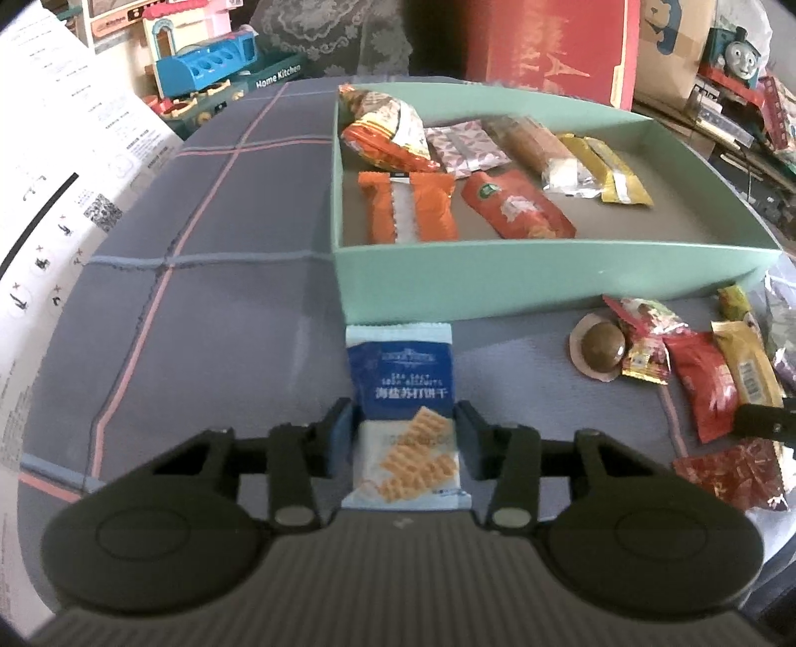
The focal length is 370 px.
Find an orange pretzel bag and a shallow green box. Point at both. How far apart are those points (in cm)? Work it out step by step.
Orange pretzel bag: at (407, 205), depth ≈ 22.7 cm
Shallow green box: at (471, 284), depth ≈ 18.3 cm
Offset across the image ≈ 6.3 cm
Depth offset = 22.7 - 18.3 = 4.4 cm
Straight-line distance = √(offset across the image² + depth offset²) = √(6.3² + 4.4²) = 7.7 cm
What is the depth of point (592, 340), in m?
0.19
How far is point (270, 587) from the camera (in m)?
0.04
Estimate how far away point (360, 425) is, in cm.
14.2
